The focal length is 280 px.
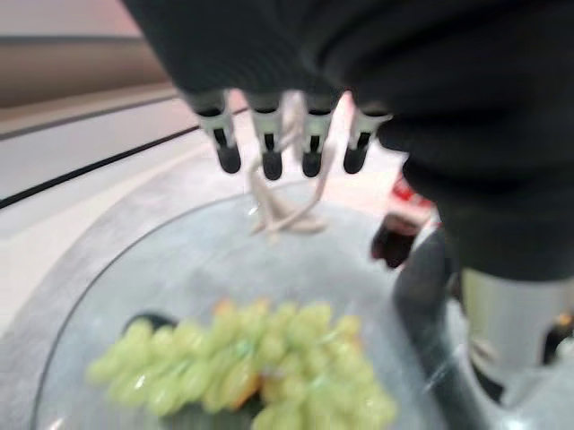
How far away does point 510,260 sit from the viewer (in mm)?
73

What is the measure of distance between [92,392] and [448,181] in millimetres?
295

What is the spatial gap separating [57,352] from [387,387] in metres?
0.295

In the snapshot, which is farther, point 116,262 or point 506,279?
point 116,262

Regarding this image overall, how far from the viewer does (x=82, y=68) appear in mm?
1080

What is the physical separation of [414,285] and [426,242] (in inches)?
2.20

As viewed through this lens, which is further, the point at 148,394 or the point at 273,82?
the point at 148,394

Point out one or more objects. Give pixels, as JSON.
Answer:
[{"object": "grapes", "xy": [251, 368]}]

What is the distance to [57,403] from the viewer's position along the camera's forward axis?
21.8 cm

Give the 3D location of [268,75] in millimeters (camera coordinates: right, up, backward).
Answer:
(-6, 35, -63)

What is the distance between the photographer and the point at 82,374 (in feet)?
0.779

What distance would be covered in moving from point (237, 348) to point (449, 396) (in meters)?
0.190

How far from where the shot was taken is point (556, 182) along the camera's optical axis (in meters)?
0.060

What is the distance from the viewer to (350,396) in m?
0.209

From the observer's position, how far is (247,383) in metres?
0.230

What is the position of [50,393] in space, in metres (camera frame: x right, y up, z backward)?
(-0.197, -0.132, -0.223)

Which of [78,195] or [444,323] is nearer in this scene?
[444,323]

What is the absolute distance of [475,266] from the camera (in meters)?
0.084
